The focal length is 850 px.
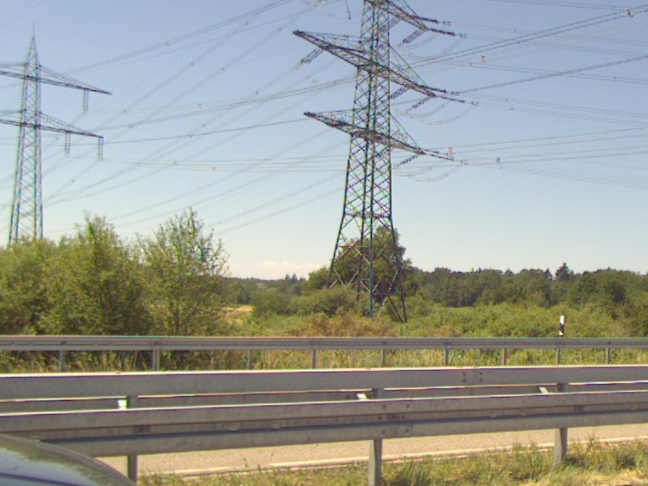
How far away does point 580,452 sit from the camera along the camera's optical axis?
316 inches

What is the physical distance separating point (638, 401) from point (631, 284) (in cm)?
5412

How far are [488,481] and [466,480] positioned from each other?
0.29 m

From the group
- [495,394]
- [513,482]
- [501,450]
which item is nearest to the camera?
[513,482]

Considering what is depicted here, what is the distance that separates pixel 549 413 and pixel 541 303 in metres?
47.4

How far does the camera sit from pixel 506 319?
4777cm

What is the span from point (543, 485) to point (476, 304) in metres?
50.7

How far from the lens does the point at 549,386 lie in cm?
794

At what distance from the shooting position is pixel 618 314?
50.3 m

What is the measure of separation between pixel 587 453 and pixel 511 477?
145 cm

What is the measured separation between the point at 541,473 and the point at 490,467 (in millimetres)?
612

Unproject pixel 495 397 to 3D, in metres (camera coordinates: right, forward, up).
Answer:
(1.55, 7.14, -1.28)

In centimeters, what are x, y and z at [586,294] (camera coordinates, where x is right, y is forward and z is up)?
(2038, 6214, -372)

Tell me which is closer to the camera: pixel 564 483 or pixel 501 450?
pixel 564 483

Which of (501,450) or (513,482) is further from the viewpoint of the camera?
(501,450)

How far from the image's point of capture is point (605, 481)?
684 centimetres

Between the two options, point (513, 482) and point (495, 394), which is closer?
point (513, 482)

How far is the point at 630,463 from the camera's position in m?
7.81

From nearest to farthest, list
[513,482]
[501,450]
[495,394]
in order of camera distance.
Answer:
[513,482] < [495,394] < [501,450]

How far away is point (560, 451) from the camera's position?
7848 mm

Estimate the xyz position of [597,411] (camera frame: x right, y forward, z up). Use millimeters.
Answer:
(2659, 7732, -1522)

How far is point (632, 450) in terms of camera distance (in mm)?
8165

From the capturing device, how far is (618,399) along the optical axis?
25.7 ft
